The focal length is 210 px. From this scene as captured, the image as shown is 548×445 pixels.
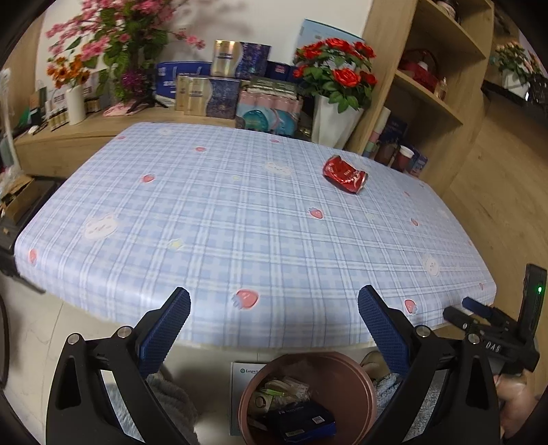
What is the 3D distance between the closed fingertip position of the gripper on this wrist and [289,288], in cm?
13.2

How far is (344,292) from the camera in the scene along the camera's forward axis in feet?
0.872

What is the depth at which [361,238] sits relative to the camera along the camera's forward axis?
0.355 m

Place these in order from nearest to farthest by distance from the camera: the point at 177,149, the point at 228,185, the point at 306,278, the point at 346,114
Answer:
1. the point at 306,278
2. the point at 228,185
3. the point at 177,149
4. the point at 346,114

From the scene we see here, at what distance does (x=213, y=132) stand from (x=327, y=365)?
66.0 cm

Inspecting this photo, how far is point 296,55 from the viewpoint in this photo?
1.979ft

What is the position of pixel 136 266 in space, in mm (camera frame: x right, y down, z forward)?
(-170, 48, 221)

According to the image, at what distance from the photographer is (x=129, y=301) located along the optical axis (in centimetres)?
19.3

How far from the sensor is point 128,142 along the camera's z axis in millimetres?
432

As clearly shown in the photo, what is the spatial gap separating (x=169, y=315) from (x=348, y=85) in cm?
62.7

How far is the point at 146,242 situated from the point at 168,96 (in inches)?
32.82

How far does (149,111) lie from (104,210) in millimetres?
710

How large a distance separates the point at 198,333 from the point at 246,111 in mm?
617

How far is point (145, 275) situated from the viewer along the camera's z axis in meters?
0.217

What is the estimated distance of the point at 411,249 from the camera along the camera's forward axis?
0.368 meters

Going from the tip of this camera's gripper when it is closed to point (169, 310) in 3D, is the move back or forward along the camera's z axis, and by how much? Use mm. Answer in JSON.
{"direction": "back", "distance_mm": 48}

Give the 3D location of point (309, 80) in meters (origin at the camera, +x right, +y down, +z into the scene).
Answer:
(0.118, -0.478, 0.555)

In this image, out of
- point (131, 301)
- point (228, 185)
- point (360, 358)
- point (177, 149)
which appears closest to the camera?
point (131, 301)

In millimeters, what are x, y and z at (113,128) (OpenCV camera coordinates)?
(-605, -379, 565)

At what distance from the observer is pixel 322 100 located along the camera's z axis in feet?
1.920

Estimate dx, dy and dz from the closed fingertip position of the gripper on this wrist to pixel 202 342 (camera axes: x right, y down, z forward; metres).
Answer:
(-0.077, 0.092, 0.070)

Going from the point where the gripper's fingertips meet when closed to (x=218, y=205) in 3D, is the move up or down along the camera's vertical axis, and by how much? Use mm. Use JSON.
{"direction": "up", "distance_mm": 71}

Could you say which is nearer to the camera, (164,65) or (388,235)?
(388,235)

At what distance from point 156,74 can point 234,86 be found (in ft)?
1.358

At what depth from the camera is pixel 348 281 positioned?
28.0 cm

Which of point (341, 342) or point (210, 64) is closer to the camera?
point (341, 342)

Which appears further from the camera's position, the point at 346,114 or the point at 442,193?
the point at 442,193
